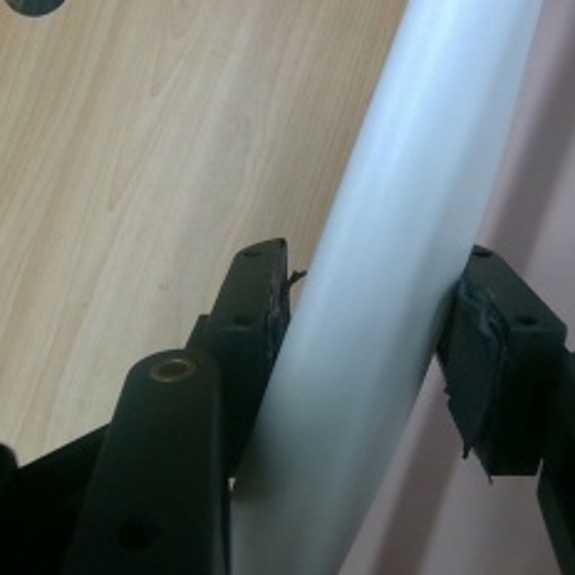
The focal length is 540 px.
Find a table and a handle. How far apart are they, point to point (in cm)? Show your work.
Table: at (50, 187), depth ≈ 33.7 cm
Handle: at (385, 286), depth ≈ 8.5 cm
Gap in the image plane ≈ 19.5 cm
Depth gap = 33.7 − 8.5 = 25.2 cm
Straight-line distance = √(gap in the image plane² + depth gap²) = √(19.5² + 25.2²) = 31.9 cm
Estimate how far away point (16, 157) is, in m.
0.339
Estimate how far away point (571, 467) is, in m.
0.074
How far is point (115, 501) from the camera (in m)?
0.054
